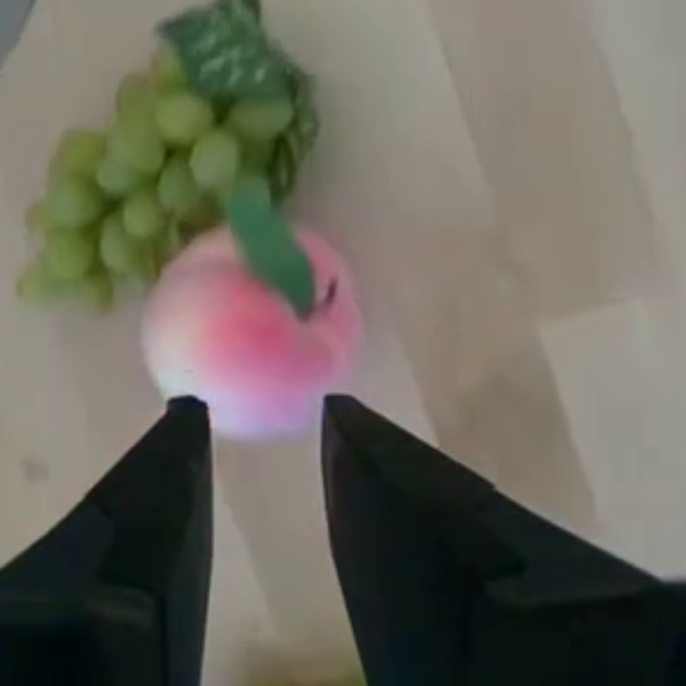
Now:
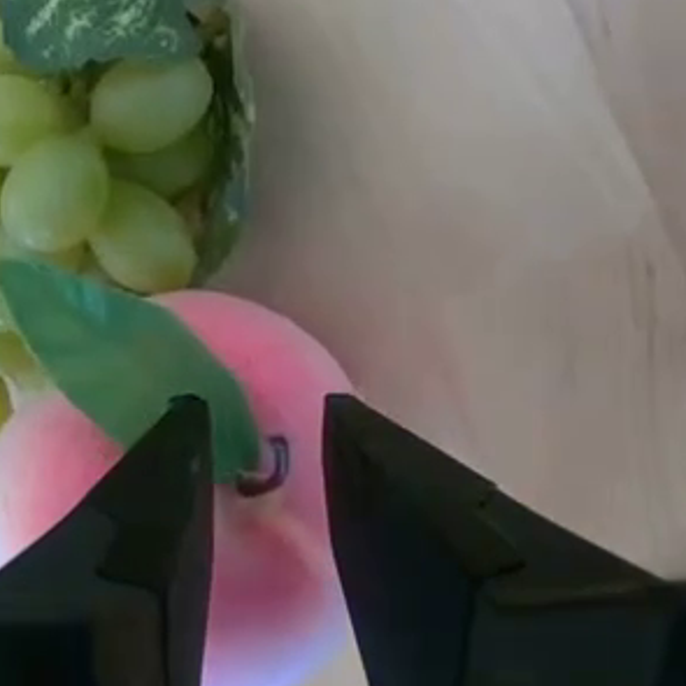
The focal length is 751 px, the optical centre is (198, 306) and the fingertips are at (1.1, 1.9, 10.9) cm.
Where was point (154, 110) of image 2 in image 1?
[267, 120]
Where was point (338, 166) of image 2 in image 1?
[347, 162]
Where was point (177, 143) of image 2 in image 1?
[273, 138]
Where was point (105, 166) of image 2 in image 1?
[237, 147]
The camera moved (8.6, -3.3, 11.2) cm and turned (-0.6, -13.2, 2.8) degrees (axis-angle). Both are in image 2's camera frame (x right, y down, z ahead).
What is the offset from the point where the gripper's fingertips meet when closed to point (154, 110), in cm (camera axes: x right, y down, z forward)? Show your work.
Same point in image 1: (267, 120)
Lens distortion: small
Without the rotation = (267, 120) rotated by (0.6, 13.2, -2.8) degrees = (439, 95)
Shift in x = 439 − 154 = 285 px
Pixels from centre = 439 − 198 = 241 px
Depth = (focal length × move right − pixels from centre × move ahead) ÷ shift = (751 × 8.6 − 241 × 11.2) ÷ 285 = (6458.6 − 2699.2) ÷ 285 = 3759.4 ÷ 285 = 13.2 cm
Right of the camera = (x − centre x) × depth ÷ focal length = (154 − 198) × 13.2 ÷ 751 = -0.8 cm
Down from the camera = (y − centre y) × depth ÷ focal length = (110 − 306) × 13.2 ÷ 751 = -3.4 cm
Offset = (right, down, depth) − fingertips = (-0.8, -3.4, 13.2) − (1.1, 1.9, 10.9) = (-1.9, -5.3, 2.3) cm
Would closing now pinch that exact spot? no
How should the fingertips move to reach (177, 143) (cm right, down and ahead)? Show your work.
Same point in image 1: (273, 138)
Lens distortion: small
Without the rotation = (273, 138) rotated by (0.6, 13.2, -2.8) degrees = (446, 113)
Shift in x = 446 − 177 = 269 px
Pixels from centre = 446 − 198 = 248 px
Depth = (focal length × move right − pixels from centre × move ahead) ÷ shift = (751 × 8.6 − 248 × 11.2) ÷ 269 = (6458.6 − 2777.6) ÷ 269 = 3681 ÷ 269 = 13.7 cm
Right of the camera = (x − centre x) × depth ÷ focal length = (177 − 198) × 13.7 ÷ 751 = -0.4 cm
Down from the camera = (y − centre y) × depth ÷ focal length = (143 − 306) × 13.7 ÷ 751 = -3.0 cm
Offset = (right, down, depth) − fingertips = (-0.4, -3.0, 13.7) − (1.1, 1.9, 10.9) = (-1.5, -4.9, 2.8) cm
Would closing now pinch that exact spot? no
